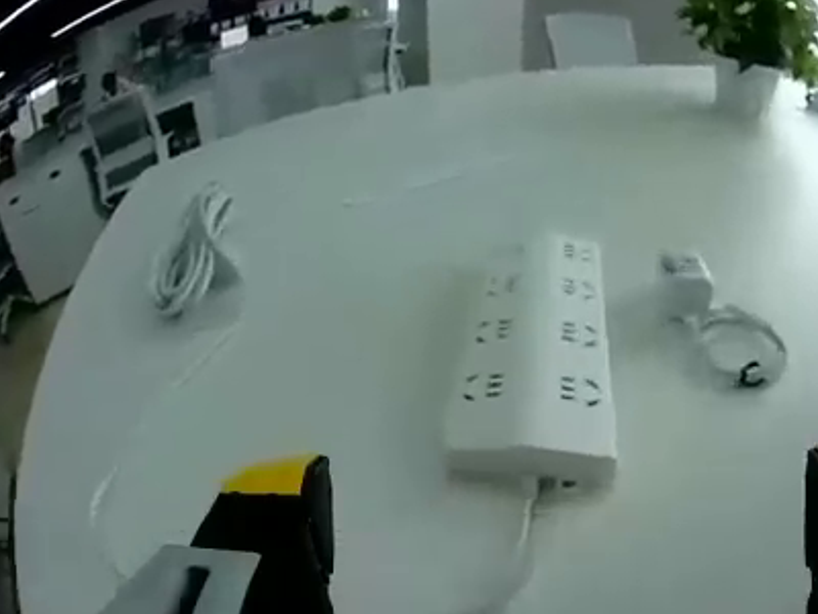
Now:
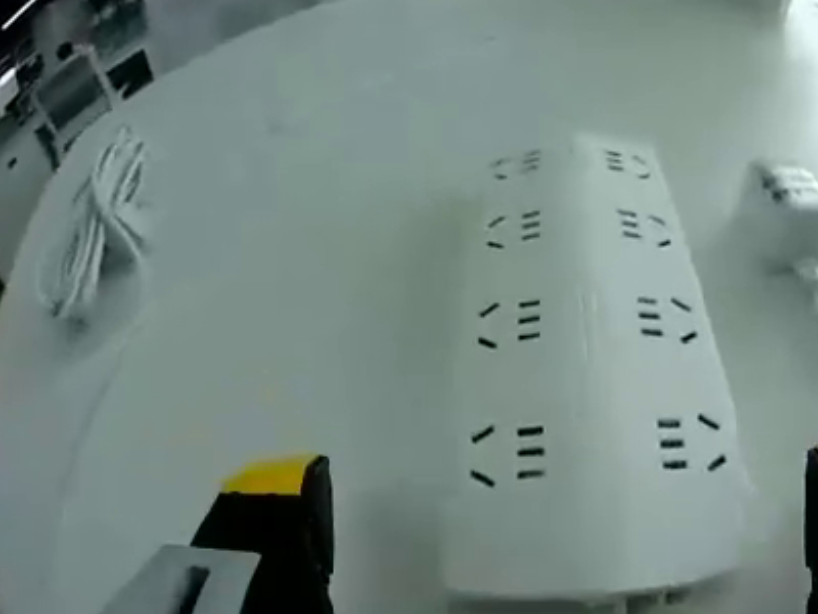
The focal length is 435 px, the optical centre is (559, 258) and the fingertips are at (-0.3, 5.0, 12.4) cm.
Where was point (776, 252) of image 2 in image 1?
[670, 309]
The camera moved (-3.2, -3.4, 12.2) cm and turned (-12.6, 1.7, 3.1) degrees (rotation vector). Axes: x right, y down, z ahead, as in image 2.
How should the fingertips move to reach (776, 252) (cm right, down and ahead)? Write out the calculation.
Same point in image 1: (670, 309)
Lens distortion: too large to triangulate
Estimated depth ≈ 18.9 cm
Right of the camera ≈ 10.3 cm
Down from the camera ≈ -0.3 cm
Offset = (right, down, depth) - fingertips = (10.3, -0.3, 18.9) - (-0.3, 5.0, 12.4) = (10.6, -5.3, 6.5) cm
If I closed now, would that point be between the fingertips? no
